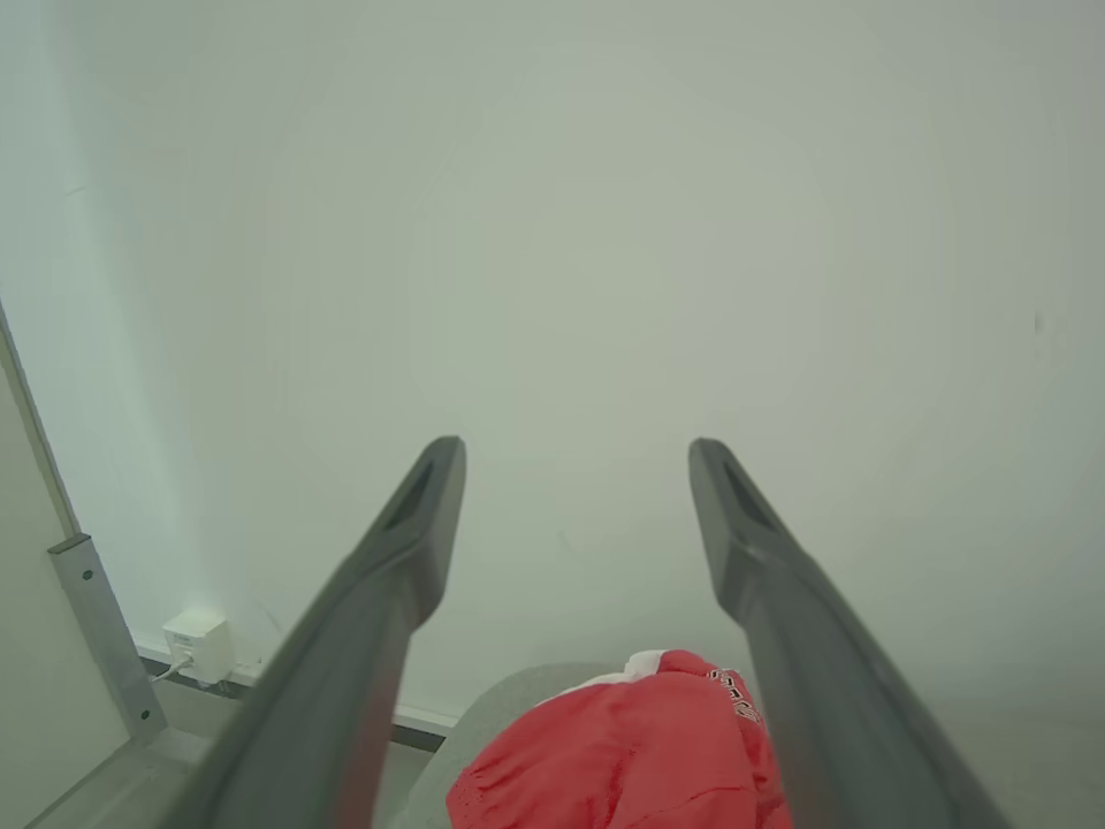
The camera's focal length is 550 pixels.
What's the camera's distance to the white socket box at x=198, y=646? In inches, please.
Roughly 30 in.
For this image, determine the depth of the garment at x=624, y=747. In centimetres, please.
Roughly 28 cm.
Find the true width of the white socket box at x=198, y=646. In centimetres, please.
Roughly 8 cm.
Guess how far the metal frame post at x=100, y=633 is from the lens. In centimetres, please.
Roughly 68 cm.
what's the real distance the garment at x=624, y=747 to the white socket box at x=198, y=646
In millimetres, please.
Roughly 751 mm.
